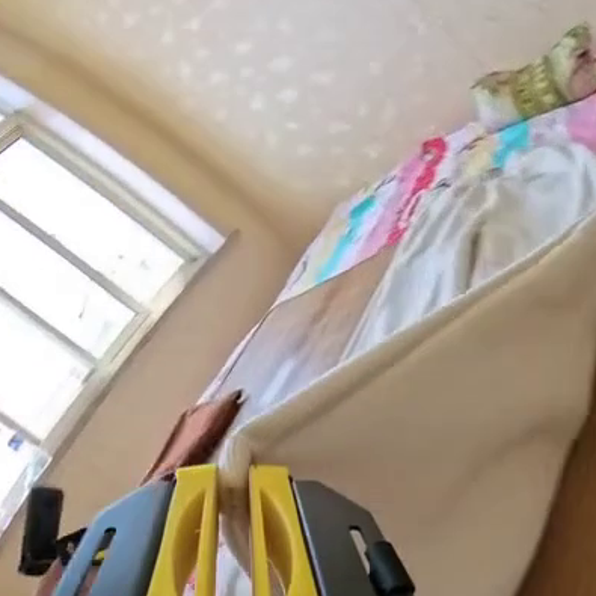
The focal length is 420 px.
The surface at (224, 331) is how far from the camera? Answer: 79.9 inches
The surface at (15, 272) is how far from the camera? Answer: 72.3 inches
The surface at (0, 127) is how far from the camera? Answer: 81.1 inches
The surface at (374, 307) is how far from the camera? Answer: 35.1 inches
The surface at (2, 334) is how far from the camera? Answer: 66.9 inches
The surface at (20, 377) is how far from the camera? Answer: 65.6 inches
